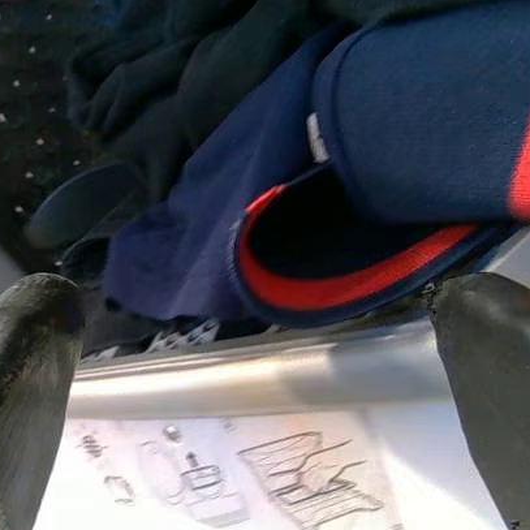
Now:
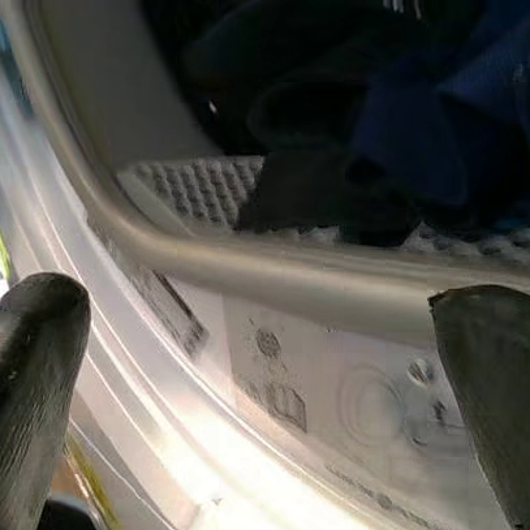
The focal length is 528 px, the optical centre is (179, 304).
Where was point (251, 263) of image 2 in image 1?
hidden
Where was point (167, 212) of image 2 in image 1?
hidden
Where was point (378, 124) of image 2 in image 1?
[112, 270]
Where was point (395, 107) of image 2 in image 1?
[120, 257]
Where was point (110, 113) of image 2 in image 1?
out of view
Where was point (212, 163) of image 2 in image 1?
hidden
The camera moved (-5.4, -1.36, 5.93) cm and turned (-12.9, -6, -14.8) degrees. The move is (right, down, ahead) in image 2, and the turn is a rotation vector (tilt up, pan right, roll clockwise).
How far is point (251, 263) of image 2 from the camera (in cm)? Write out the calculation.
In image 1: hidden, so can't triangulate
Depth ~ 17.1 cm
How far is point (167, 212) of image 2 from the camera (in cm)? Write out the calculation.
In image 1: hidden, so can't triangulate
Depth ~ 22.7 cm
